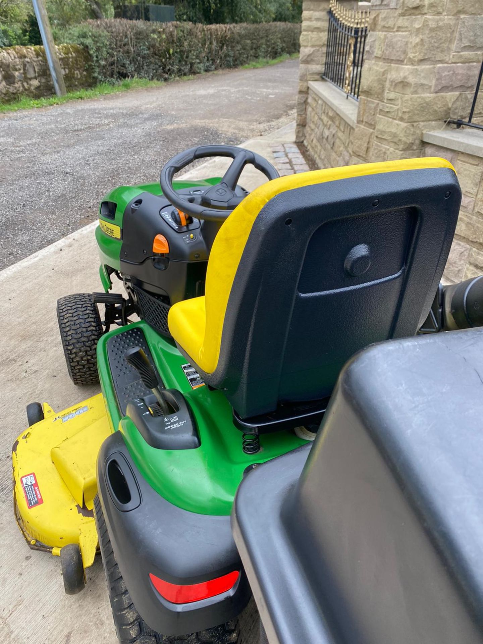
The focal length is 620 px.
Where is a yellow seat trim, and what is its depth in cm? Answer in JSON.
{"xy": [230, 250], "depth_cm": 101.4}
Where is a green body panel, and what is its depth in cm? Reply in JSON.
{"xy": [215, 429], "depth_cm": 123.2}
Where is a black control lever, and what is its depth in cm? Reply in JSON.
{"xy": [147, 374], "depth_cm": 151.1}
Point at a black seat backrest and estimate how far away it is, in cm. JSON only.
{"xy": [333, 281], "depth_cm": 104.8}
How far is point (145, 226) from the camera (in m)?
1.62
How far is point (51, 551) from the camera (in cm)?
141.0
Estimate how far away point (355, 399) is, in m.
0.72
